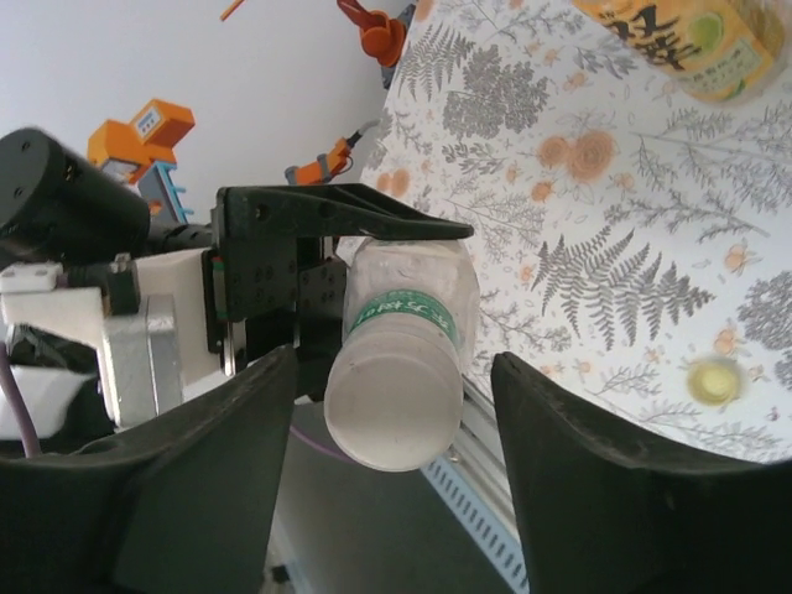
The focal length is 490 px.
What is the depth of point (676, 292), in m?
0.367
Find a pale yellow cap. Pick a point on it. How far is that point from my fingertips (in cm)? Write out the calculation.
Where the fingertips would meet: at (392, 357), depth ≈ 14.9 cm
Pale yellow cap: at (714, 381), depth ≈ 34.1 cm
Forward = object depth - fingertip depth = 34.1 - 14.9 = 19.2 cm
Right of the fingertips ≈ 22.5 cm
Down from the fingertips ≈ 4.2 cm
Distance = sqrt(forward^2 + right^2 + down^2) = sqrt(19.2^2 + 22.5^2 + 4.2^2) = 29.9 cm
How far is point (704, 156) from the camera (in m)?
0.359
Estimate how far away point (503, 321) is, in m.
0.500
